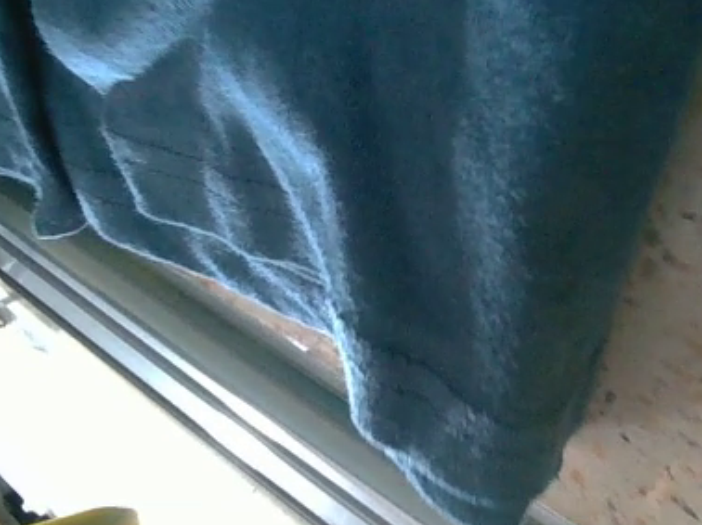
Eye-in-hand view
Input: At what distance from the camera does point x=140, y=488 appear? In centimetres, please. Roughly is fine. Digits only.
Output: 39
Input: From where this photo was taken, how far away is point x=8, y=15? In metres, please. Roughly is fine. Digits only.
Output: 0.16
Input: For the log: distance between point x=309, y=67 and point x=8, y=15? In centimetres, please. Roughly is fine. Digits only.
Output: 9
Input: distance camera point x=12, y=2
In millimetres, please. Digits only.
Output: 160
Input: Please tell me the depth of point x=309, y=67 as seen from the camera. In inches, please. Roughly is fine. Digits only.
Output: 4
